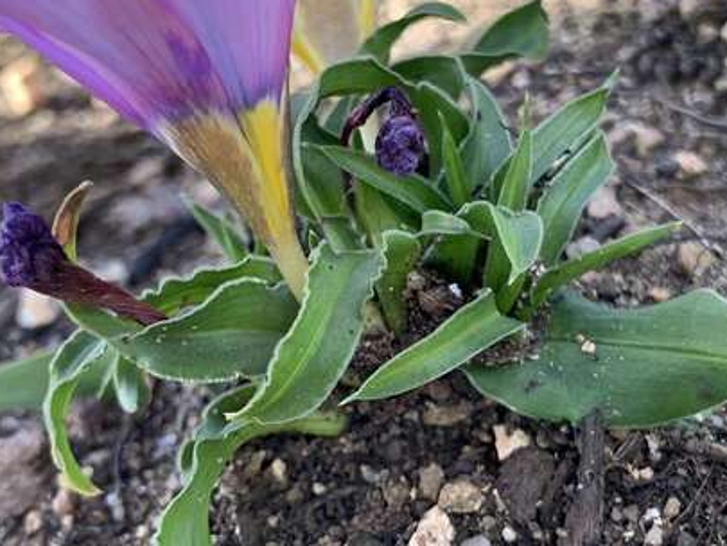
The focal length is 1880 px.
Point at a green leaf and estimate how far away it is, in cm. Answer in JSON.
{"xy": [318, 336], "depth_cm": 25.2}
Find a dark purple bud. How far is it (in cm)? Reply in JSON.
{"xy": [54, 268], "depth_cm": 25.3}
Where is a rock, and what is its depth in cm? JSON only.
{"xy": [9, 475], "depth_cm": 31.7}
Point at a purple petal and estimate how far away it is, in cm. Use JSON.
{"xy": [94, 35], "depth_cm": 22.9}
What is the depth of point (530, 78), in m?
0.366
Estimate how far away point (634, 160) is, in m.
0.331
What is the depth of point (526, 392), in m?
0.264
